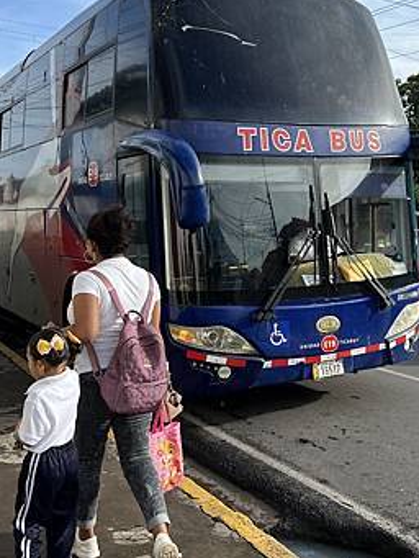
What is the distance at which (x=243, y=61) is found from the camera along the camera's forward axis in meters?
6.33

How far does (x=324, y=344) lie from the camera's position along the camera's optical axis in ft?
20.5

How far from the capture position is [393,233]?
687 cm

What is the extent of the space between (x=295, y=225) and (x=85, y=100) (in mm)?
2772

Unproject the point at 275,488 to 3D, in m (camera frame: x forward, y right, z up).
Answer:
(5.09, 0.42, -1.32)

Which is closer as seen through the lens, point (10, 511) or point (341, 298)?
point (10, 511)

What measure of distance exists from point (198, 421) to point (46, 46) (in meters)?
5.30

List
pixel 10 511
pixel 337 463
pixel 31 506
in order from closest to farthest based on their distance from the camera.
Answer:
pixel 31 506
pixel 10 511
pixel 337 463

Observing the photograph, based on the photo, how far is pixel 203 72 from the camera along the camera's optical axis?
20.4ft

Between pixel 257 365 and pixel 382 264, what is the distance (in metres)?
1.54

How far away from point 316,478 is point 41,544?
2.20m

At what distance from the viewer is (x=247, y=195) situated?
6164 mm

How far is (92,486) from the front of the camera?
3962 millimetres

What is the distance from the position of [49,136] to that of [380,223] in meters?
4.05

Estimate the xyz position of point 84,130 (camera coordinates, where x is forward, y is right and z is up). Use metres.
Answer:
(7.70, -1.24, 1.48)

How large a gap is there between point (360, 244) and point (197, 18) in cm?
235

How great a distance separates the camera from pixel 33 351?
349 cm

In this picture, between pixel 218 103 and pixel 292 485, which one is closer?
pixel 292 485

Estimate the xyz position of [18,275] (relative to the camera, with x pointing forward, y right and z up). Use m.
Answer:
(10.35, -2.47, 0.06)

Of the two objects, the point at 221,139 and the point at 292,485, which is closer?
the point at 292,485

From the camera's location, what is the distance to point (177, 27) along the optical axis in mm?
6295

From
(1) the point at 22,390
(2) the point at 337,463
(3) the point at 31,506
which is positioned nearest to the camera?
(3) the point at 31,506

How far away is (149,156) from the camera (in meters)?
6.17
